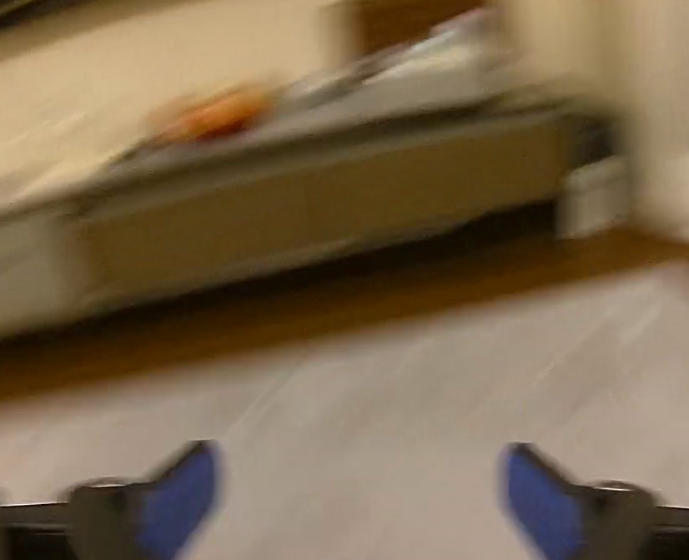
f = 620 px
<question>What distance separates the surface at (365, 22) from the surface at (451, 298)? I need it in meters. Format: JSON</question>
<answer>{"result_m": 0.722}</answer>
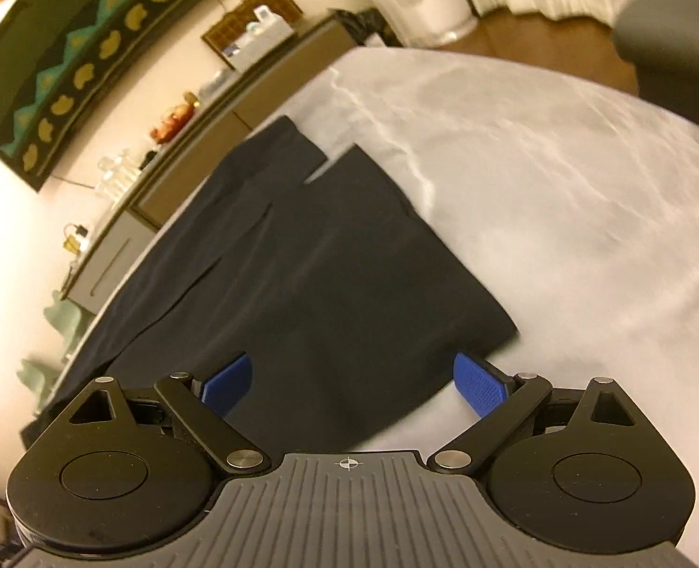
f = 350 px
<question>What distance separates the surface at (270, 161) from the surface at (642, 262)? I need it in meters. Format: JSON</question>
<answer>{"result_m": 0.394}</answer>
